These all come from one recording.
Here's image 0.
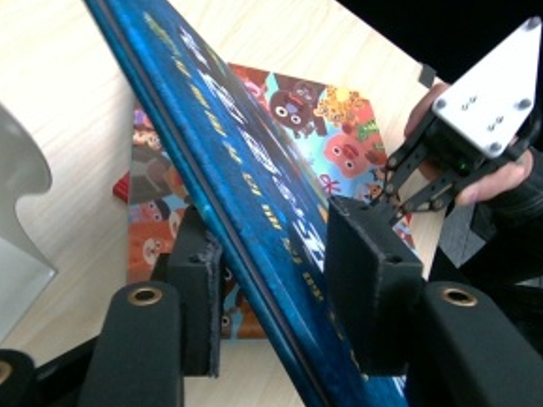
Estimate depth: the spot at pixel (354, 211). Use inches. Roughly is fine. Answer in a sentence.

Seen from the camera, the spot at pixel (354, 211) lies at a depth of 4 inches.

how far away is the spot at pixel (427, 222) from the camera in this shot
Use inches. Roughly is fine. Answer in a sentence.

The spot at pixel (427, 222) has a depth from the camera of 18 inches.

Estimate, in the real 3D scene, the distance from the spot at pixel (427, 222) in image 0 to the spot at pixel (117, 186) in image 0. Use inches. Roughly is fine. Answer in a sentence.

distance from the spot at pixel (427, 222) in image 0 to the spot at pixel (117, 186) in image 0 is roughly 13 inches

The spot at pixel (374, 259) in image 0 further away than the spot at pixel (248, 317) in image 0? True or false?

false

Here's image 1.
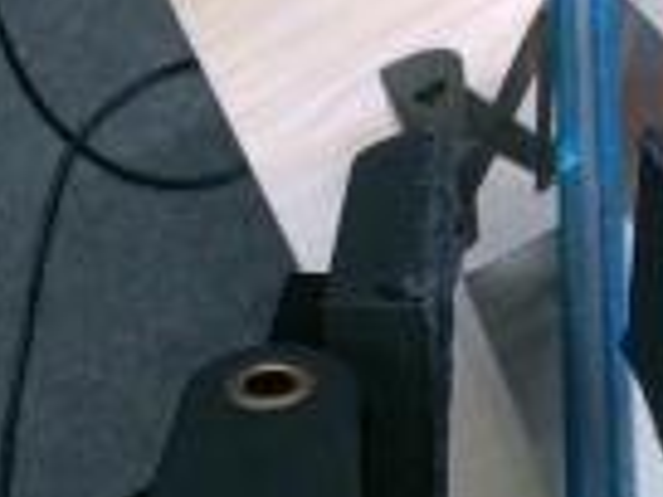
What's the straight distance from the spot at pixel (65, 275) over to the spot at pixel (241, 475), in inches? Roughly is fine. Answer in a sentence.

The Euclidean distance from the spot at pixel (65, 275) to the spot at pixel (241, 475) measures 45 inches.

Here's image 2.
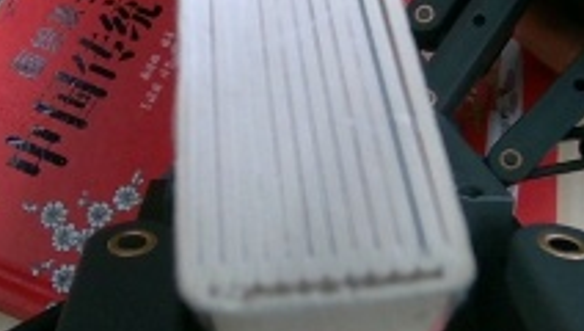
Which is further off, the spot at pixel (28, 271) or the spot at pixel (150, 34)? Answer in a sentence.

Of the spot at pixel (28, 271) and the spot at pixel (150, 34), the one with the larger depth is the spot at pixel (150, 34).

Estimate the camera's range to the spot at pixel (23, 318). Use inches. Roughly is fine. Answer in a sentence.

The depth at the spot at pixel (23, 318) is 6 inches.

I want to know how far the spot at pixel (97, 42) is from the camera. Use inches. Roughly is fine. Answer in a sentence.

The spot at pixel (97, 42) lies at roughly 7 inches from the camera.

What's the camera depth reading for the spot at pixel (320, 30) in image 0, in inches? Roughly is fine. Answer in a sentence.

The distance from the camera to the spot at pixel (320, 30) in image 0 is 21 inches.

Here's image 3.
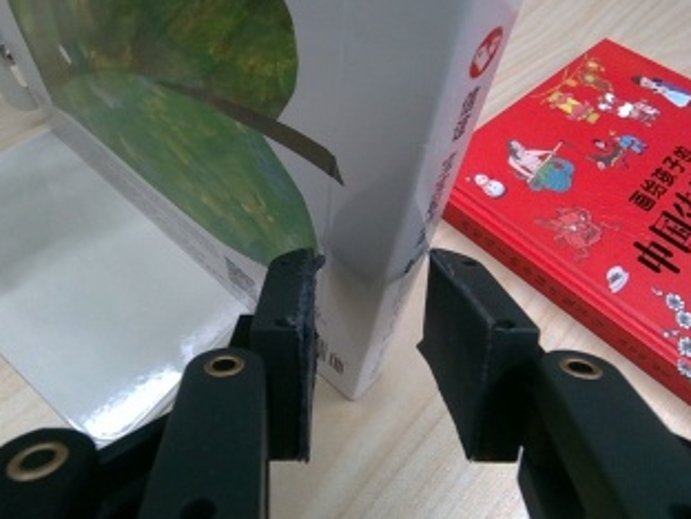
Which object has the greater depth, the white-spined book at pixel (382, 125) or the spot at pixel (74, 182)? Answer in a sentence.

Of the pair the white-spined book at pixel (382, 125) and the spot at pixel (74, 182), the one farther out is the spot at pixel (74, 182).

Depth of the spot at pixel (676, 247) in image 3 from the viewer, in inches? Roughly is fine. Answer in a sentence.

Along the camera's viewing axis, the spot at pixel (676, 247) in image 3 is 8 inches out.

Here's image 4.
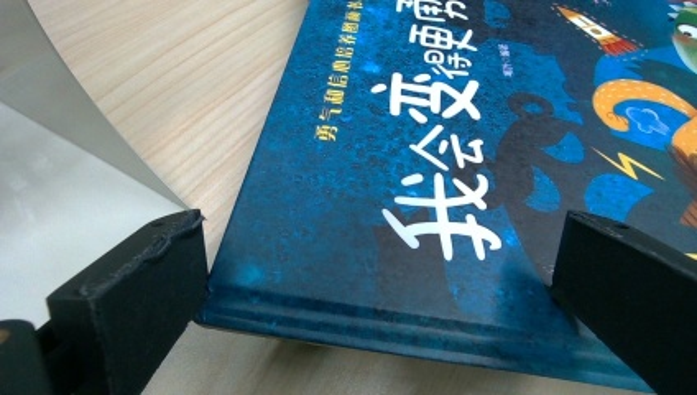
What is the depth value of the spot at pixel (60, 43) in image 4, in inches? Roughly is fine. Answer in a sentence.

The camera is separated from the spot at pixel (60, 43) in image 4 by 8 inches.

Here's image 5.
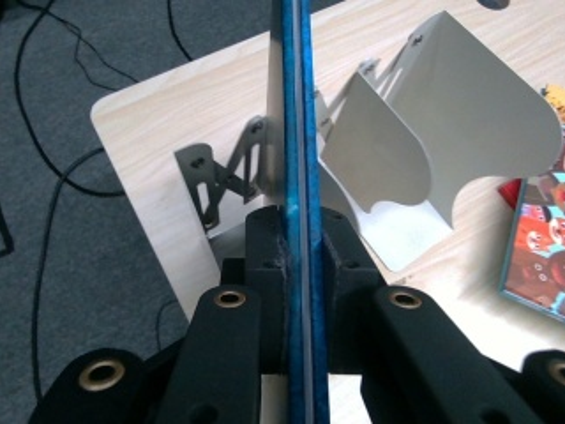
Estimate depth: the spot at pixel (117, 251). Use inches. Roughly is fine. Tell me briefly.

The spot at pixel (117, 251) sits 39 inches from the camera.

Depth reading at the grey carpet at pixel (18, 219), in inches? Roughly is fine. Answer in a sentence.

The range from the camera to the grey carpet at pixel (18, 219) is 39 inches.

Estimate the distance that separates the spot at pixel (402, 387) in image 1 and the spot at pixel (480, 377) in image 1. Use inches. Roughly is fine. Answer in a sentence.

Taking depth into account, the spot at pixel (402, 387) in image 1 and the spot at pixel (480, 377) in image 1 are 13 inches apart.

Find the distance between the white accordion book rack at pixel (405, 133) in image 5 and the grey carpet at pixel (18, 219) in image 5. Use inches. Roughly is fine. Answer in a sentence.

Between the white accordion book rack at pixel (405, 133) in image 5 and the grey carpet at pixel (18, 219) in image 5, the distance is 43 inches.

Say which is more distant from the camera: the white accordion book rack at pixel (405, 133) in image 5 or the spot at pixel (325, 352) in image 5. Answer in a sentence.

Given the white accordion book rack at pixel (405, 133) in image 5 and the spot at pixel (325, 352) in image 5, the farther one from the lens is the white accordion book rack at pixel (405, 133) in image 5.

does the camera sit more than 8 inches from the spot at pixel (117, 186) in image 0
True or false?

true

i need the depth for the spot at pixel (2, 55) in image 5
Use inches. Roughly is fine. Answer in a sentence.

The picture puts the spot at pixel (2, 55) in image 5 at a depth of 46 inches.

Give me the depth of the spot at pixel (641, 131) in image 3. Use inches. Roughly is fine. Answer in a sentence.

The spot at pixel (641, 131) in image 3 lies at roughly 9 inches from the camera.

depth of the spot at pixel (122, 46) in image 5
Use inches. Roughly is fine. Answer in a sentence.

The distance from the camera to the spot at pixel (122, 46) in image 5 is 48 inches.

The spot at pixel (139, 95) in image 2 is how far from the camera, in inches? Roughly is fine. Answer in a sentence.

The spot at pixel (139, 95) in image 2 appears at a camera distance of 7 inches.

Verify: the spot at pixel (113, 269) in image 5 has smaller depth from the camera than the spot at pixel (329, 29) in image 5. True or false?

false

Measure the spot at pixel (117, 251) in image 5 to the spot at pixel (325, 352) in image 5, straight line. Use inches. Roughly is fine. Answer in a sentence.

The spot at pixel (325, 352) in image 5 lies at a distance from the spot at pixel (117, 251) in image 5 of about 40 inches.

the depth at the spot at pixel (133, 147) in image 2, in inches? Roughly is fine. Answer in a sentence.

The spot at pixel (133, 147) in image 2 has a depth from the camera of 7 inches.

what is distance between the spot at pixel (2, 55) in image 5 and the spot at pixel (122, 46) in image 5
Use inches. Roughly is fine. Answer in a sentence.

The 3D distance between the spot at pixel (2, 55) in image 5 and the spot at pixel (122, 46) in image 5 comes to 15 inches.

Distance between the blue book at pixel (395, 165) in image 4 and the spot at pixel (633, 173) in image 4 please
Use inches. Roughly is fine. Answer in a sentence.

The blue book at pixel (395, 165) in image 4 and the spot at pixel (633, 173) in image 4 are 3 inches apart.

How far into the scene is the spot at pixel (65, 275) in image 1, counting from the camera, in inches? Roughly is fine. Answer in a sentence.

The depth of the spot at pixel (65, 275) in image 1 is 46 inches.

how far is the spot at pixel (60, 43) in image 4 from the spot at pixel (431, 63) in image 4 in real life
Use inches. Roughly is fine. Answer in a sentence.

The spot at pixel (431, 63) in image 4 and the spot at pixel (60, 43) in image 4 sit about 8 inches from each other.

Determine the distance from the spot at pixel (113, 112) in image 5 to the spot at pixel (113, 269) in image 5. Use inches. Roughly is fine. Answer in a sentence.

Between the spot at pixel (113, 112) in image 5 and the spot at pixel (113, 269) in image 5, the distance is 26 inches.

